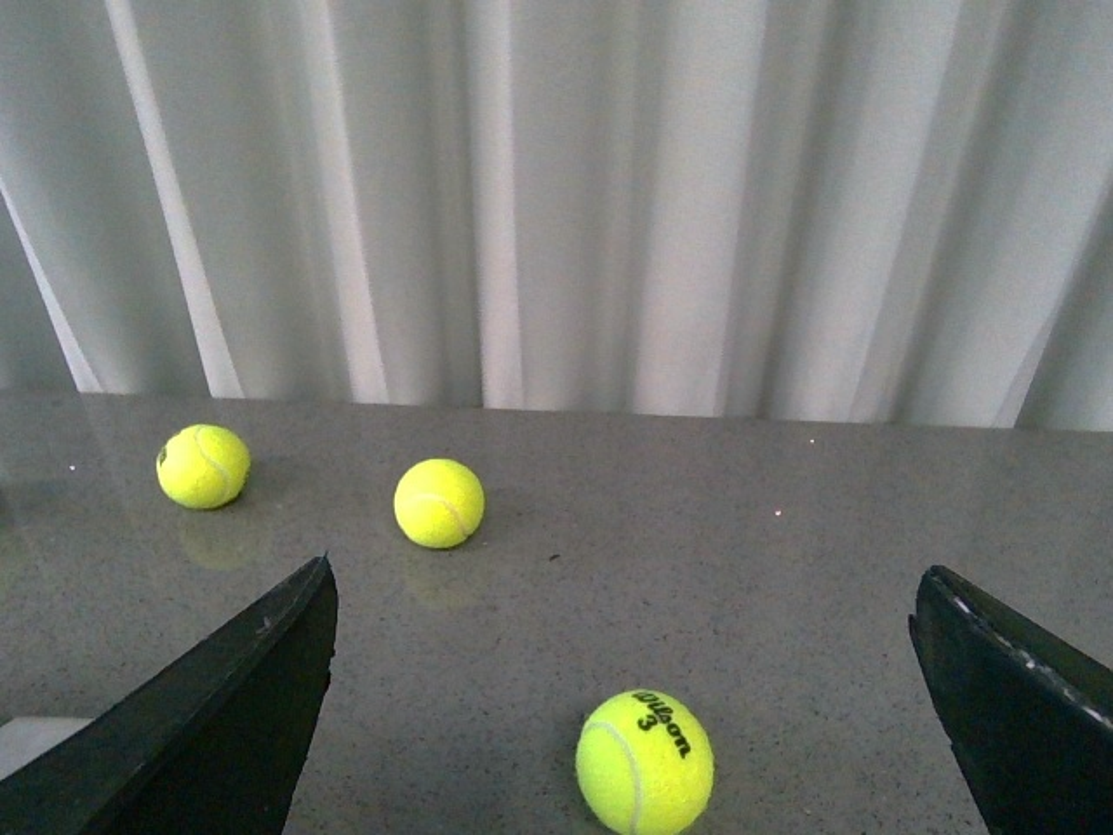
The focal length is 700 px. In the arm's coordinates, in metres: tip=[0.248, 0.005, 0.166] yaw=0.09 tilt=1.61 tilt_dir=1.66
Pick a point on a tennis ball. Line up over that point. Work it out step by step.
Tennis ball: pixel (644, 752)
Where the gripper would land: below the image
Offset right in the image ≈ 0.028 m
Offset up in the image ≈ 0.132 m
Image right, in the arm's axes = (cos(yaw), sin(yaw)) = (cos(0.09), sin(0.09)) = (0.996, 0.090)
Image up, in the arm's axes = (-sin(yaw), cos(yaw)) = (-0.090, 0.996)
Move = offset right × image right + offset up × image up = 0.028 × (0.996, 0.090) + 0.132 × (-0.090, 0.996) = (0.016, 0.134) m
Target = tip + move = (0.248, 0.005) + (0.016, 0.134) = (0.264, 0.139) m
Length of the move = √(0.016² + 0.134²) = 0.135 m
Already lined up (within 0.02 m)? 0.135 ≥ 0.02, so no
